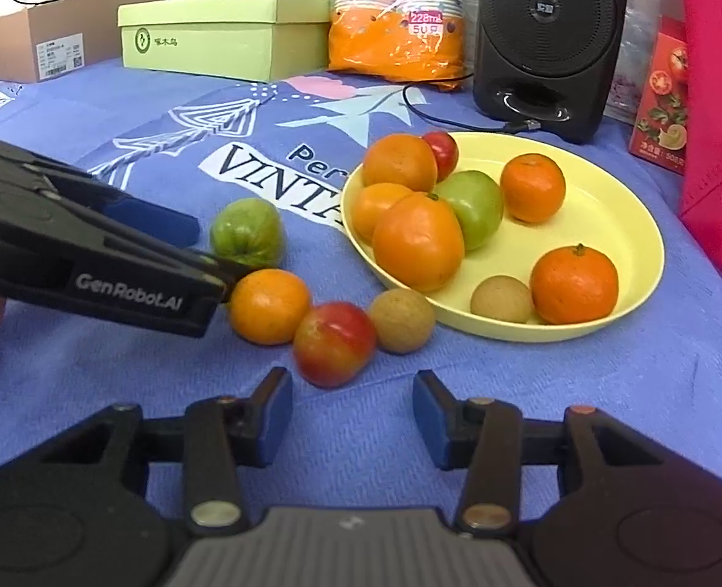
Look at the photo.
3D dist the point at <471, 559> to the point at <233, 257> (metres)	0.17
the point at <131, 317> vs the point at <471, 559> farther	point at <131, 317>
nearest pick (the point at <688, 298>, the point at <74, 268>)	point at <74, 268>
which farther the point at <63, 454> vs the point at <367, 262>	point at <367, 262>
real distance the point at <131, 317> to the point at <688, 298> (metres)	0.26
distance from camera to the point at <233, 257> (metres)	0.20
